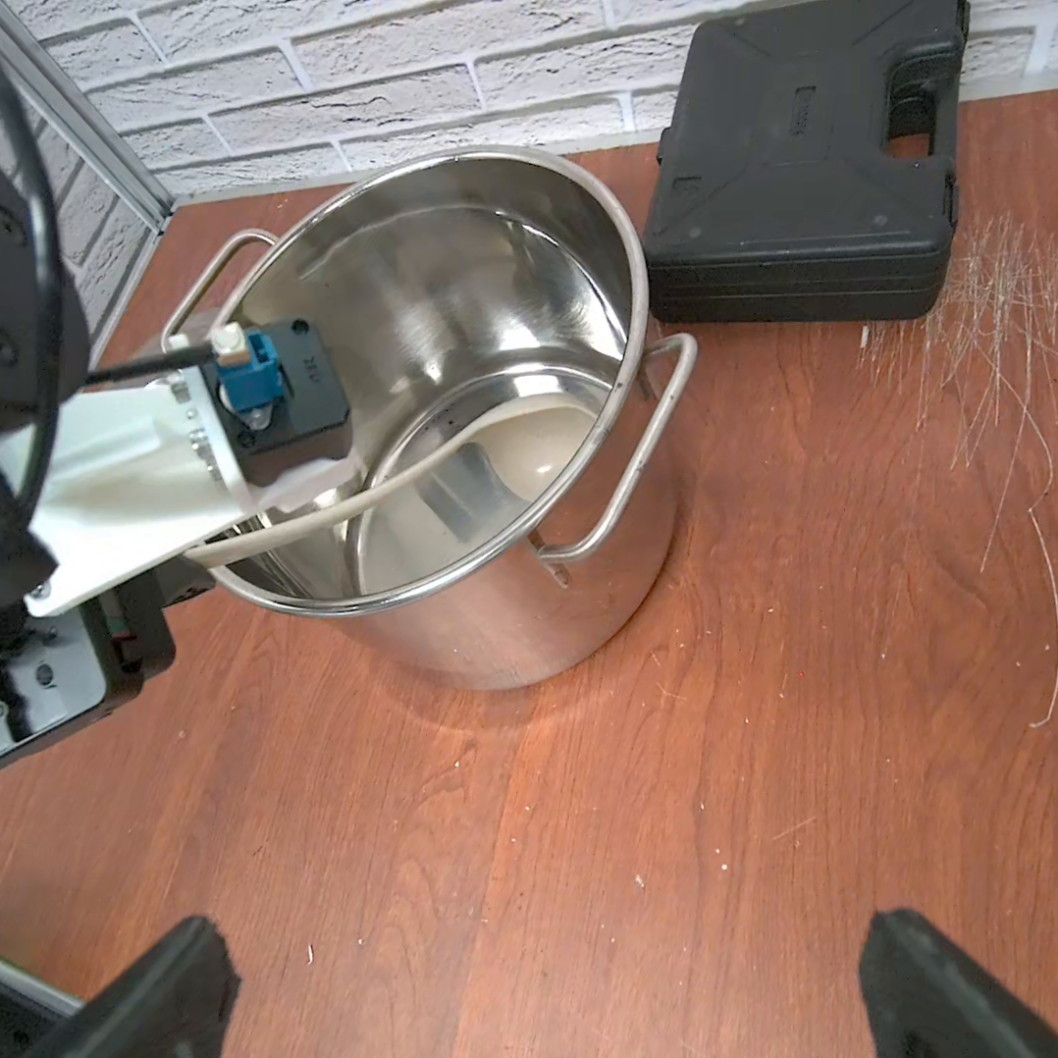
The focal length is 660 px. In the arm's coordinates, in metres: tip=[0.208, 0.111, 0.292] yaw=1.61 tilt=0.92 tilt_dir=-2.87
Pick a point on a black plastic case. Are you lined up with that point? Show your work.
Black plastic case: pixel (803, 227)
Spot straight below the gripper: (711, 920)
Offset right in the picture ≈ 0.092 m
Offset up in the picture ≈ 0.366 m
Picture right, in the arm's axes = (cos(yaw), sin(yaw)) = (cos(1.61), sin(1.61)) = (-0.039, 0.999)
Picture up, in the arm's axes = (-sin(yaw), cos(yaw)) = (-0.999, -0.039)
Move = offset right × picture right + offset up × picture up = 0.092 × (-0.039, 0.999) + 0.366 × (-0.999, -0.039) = (-0.369, 0.078) m
New position = tip + move = (0.208, 0.111) + (-0.369, 0.078) = (-0.161, 0.189) m
Distance to move = √((-0.369)² + 0.078²) = 0.377 m
Lined up (within 0.02 m)? 0.377 ≥ 0.02, so no
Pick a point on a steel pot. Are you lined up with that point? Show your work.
Steel pot: pixel (462, 276)
Spot straight below the gripper: (711, 920)
Offset right in the picture ≈ -0.123 m
Offset up in the picture ≈ 0.358 m
Picture right, in the arm's axes = (cos(yaw), sin(yaw)) = (cos(1.61), sin(1.61)) = (-0.039, 0.999)
Picture up, in the arm's axes = (-sin(yaw), cos(yaw)) = (-0.999, -0.039)
Move = offset right × picture right + offset up × picture up = -0.123 × (-0.039, 0.999) + 0.358 × (-0.999, -0.039) = (-0.353, -0.137) m
New position = tip + move = (0.208, 0.111) + (-0.353, -0.137) = (-0.145, -0.026) m
Distance to move = √((-0.353)² + (-0.137)²) = 0.379 m
Lined up (within 0.02 m)? 0.379 ≥ 0.02, so no
